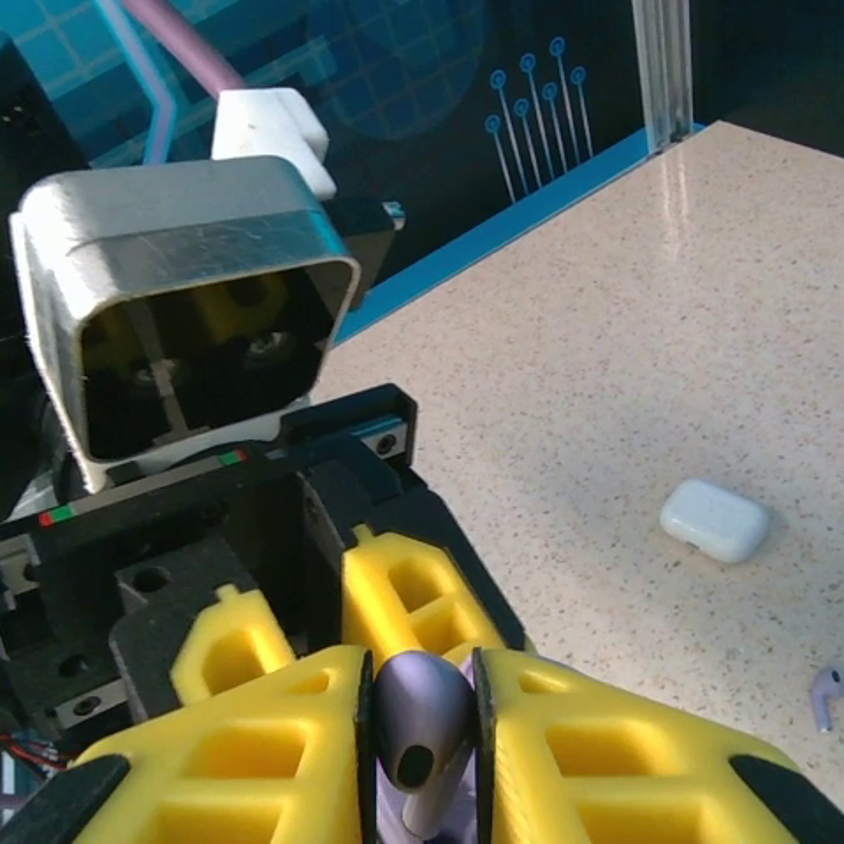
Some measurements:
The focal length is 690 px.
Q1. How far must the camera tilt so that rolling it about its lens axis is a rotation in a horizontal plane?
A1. around 47°

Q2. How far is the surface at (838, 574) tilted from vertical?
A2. around 90°

